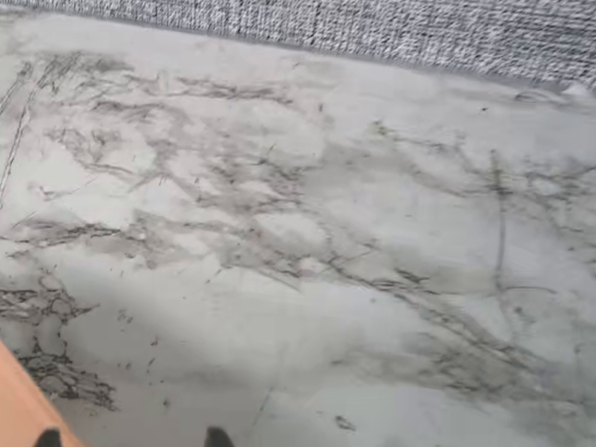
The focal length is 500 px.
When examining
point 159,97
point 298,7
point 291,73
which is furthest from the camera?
point 298,7

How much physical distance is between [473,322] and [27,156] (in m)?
0.306

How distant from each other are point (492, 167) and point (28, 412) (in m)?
0.326

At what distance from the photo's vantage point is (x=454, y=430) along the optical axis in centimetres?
27.6

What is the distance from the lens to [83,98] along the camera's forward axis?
0.387 m

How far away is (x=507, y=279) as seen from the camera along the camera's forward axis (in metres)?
0.332

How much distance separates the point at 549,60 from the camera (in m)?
0.465

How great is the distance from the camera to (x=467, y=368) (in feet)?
0.969

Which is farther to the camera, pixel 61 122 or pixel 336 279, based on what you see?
pixel 61 122

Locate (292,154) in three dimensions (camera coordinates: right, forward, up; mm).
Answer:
(-7, 373, 47)

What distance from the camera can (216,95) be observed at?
15.94 inches

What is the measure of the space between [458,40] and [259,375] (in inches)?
12.81

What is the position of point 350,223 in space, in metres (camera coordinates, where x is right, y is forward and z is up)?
(0.028, 0.341, 0.001)

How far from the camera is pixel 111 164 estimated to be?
34.7 centimetres

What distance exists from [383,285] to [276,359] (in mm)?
77

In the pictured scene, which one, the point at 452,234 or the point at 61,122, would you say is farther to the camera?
the point at 61,122

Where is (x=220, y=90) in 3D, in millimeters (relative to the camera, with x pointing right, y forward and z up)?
(-64, 409, 103)

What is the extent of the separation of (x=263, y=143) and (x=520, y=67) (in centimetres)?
22.6

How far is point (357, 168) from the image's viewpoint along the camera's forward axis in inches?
14.63

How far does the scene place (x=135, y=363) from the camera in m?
0.265

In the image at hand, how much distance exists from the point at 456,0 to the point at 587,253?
208 mm

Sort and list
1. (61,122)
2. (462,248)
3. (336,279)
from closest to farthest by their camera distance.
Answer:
(336,279) → (462,248) → (61,122)

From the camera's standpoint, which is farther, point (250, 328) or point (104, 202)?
point (104, 202)
